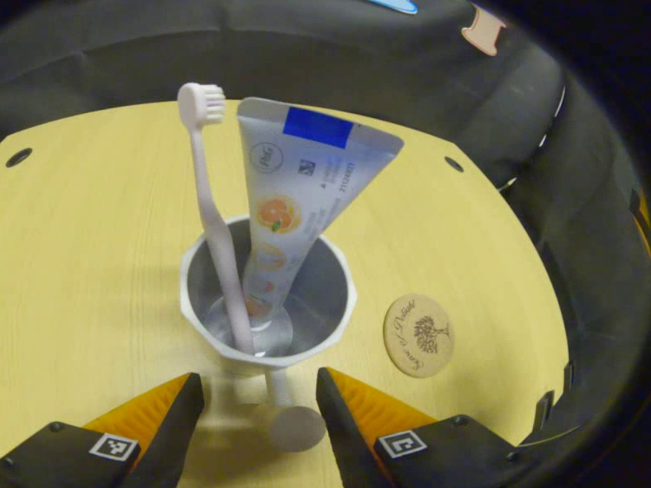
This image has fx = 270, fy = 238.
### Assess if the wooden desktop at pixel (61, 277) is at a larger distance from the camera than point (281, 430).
Yes

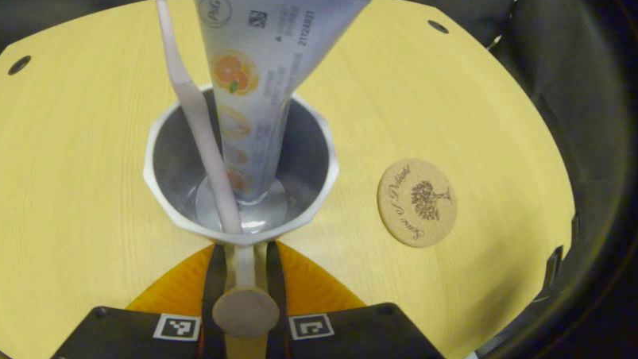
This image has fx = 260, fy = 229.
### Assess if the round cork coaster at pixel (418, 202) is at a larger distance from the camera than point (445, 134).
No

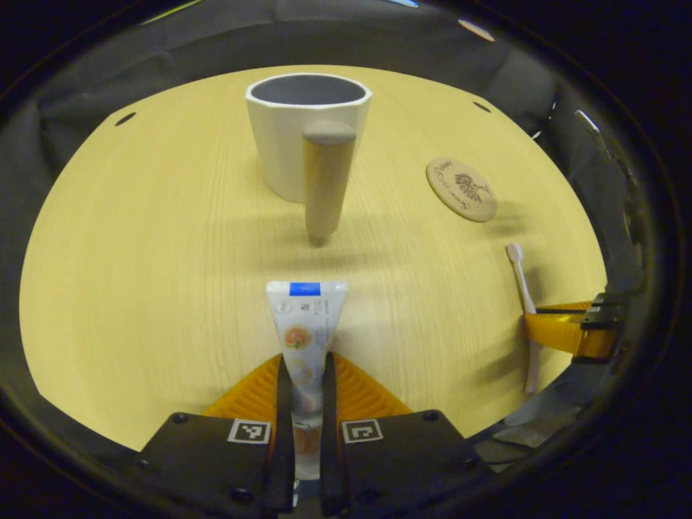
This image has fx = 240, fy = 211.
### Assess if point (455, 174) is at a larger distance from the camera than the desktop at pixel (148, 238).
Yes

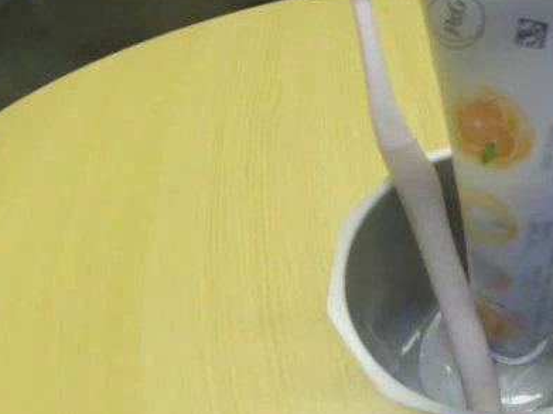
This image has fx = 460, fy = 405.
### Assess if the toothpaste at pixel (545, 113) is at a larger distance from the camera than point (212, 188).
No

